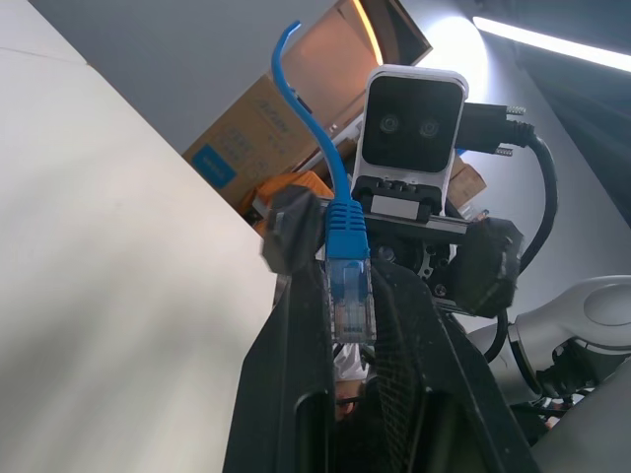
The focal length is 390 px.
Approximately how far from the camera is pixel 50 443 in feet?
0.59

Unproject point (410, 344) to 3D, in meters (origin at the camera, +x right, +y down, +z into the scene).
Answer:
(0.016, 0.018, 0.065)

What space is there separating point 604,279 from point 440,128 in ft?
0.71

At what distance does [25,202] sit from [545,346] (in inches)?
15.22

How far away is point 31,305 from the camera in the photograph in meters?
0.22

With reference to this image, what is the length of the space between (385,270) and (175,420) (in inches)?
8.55

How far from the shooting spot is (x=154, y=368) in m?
0.26

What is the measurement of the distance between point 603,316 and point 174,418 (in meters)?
0.30

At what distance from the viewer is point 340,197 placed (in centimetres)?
11.3

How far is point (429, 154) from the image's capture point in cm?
17.4

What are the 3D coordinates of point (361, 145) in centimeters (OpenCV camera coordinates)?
(2.1, -4.3, 18.2)

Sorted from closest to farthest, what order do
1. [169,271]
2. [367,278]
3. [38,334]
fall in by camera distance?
[367,278] → [38,334] → [169,271]

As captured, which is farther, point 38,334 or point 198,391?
point 198,391

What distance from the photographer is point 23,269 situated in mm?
229

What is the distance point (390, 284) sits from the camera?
0.08 metres

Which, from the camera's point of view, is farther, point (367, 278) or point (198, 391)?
point (198, 391)

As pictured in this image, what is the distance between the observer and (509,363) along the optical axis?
28.9 centimetres

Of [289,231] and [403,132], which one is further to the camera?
[403,132]

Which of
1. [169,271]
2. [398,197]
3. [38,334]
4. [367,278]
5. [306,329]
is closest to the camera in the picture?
[306,329]

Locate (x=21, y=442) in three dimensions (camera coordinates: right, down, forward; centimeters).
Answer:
(-13.0, 9.1, 17.0)

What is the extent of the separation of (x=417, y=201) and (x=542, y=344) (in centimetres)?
19.7

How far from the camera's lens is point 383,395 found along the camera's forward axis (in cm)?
7.6

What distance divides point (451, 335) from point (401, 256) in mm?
94
